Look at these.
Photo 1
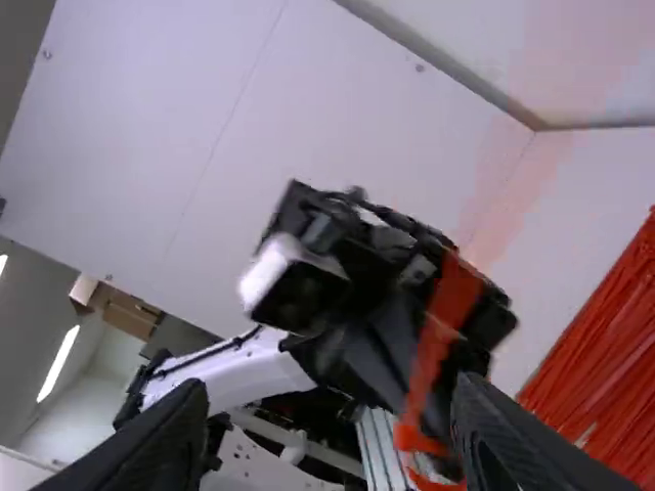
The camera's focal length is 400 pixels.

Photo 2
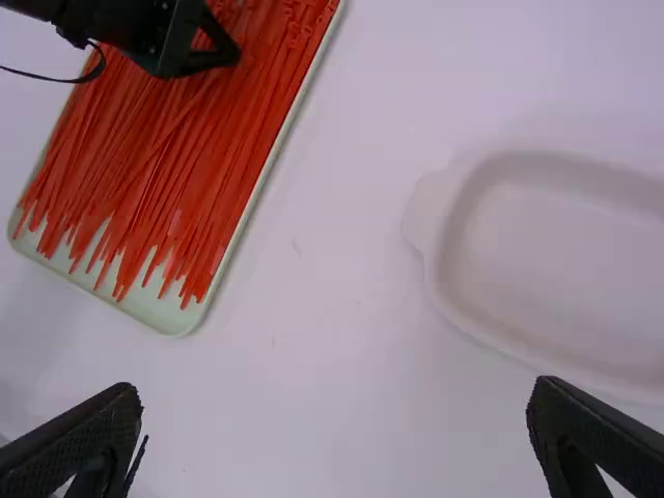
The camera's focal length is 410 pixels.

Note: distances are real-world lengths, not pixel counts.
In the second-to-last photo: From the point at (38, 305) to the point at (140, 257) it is 341.1 centimetres.
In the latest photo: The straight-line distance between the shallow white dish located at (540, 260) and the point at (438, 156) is 11.4 centimetres.
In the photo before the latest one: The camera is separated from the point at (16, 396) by 367.7 centimetres.
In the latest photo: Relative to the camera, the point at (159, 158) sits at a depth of 40.0 centimetres.
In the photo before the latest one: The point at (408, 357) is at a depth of 18.5 centimetres.
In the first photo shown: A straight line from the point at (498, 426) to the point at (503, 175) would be 92.5 centimetres long.
